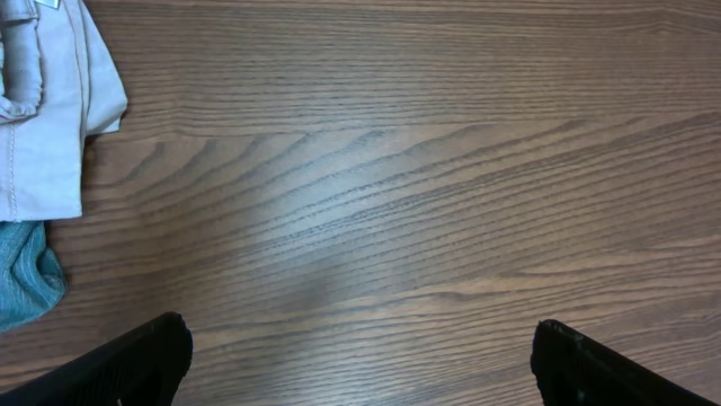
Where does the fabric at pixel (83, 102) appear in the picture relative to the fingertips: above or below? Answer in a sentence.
In the picture, the fabric at pixel (83, 102) is above the fingertips.
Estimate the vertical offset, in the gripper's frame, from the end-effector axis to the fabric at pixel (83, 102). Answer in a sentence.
The up/down offset of the fabric at pixel (83, 102) from the tool axis, in gripper coordinates, is 3.5cm up.
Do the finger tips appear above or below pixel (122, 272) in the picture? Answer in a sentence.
The finger tips appear below pixel (122, 272) in the picture.
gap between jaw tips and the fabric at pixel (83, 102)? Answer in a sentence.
From the end effector fingertips to the fabric at pixel (83, 102) it is 20.2cm.
